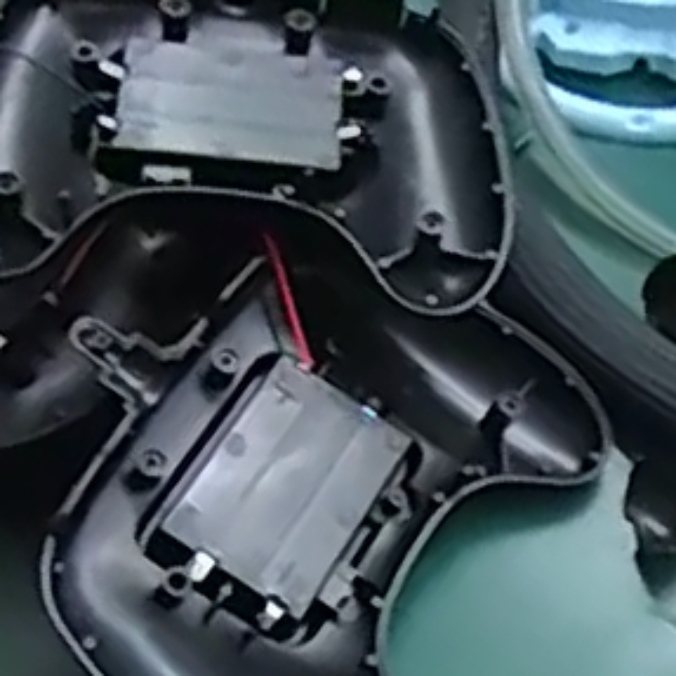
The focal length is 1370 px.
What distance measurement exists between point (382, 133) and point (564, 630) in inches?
4.75

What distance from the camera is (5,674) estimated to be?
0.930 feet

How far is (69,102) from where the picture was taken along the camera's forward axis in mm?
311

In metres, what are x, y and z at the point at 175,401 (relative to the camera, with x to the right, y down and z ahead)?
(-0.035, 0.014, 0.293)

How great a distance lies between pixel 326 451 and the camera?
292 mm

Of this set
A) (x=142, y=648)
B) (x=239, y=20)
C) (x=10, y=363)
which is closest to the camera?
(x=142, y=648)

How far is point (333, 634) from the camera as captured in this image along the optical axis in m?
0.279

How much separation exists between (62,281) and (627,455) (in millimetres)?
134

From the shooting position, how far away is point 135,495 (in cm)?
28.4

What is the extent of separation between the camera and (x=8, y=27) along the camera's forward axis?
32.0 cm

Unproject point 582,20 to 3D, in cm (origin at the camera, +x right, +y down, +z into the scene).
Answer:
(6.8, -8.8, 38.9)

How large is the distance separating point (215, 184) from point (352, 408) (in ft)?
0.190

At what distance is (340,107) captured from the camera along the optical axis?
320mm

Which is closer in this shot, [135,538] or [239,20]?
[135,538]

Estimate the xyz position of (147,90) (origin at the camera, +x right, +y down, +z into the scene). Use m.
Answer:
(-0.043, -0.056, 0.316)

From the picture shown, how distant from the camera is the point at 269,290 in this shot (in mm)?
308

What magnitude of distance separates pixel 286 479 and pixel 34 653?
0.212 feet

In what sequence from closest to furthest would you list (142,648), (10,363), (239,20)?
(142,648)
(10,363)
(239,20)

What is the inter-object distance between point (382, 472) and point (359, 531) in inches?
0.57

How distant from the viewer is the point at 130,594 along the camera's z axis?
0.271 meters

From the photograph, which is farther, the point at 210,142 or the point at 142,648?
the point at 210,142

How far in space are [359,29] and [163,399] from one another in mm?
109
